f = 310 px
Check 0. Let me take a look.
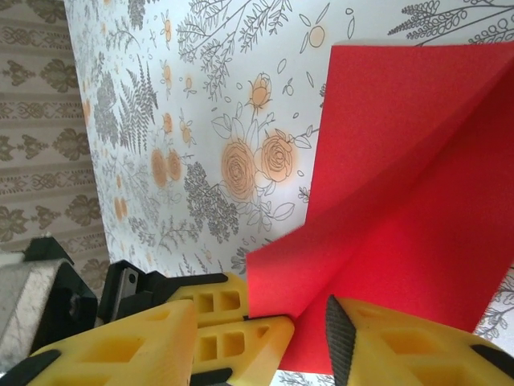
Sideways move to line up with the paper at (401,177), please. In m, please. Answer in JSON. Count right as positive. {"right_m": 0.053}
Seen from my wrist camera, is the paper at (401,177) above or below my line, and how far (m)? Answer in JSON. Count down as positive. {"down_m": -0.027}
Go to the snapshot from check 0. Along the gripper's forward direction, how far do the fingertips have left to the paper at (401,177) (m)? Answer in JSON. {"estimate_m": 0.039}
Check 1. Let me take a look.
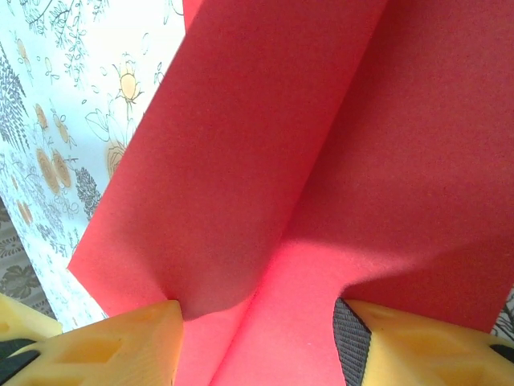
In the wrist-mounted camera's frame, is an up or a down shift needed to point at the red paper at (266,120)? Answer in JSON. {"estimate": "up"}
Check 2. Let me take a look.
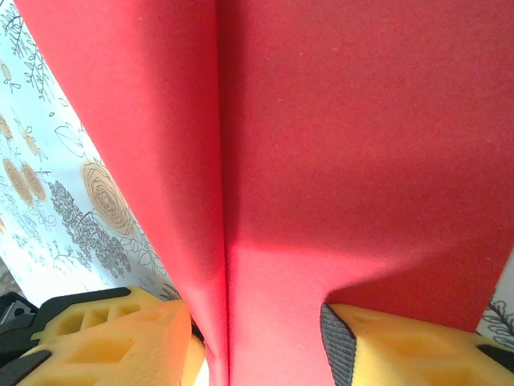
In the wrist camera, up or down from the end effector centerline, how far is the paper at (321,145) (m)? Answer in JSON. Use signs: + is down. {"down_m": -0.053}
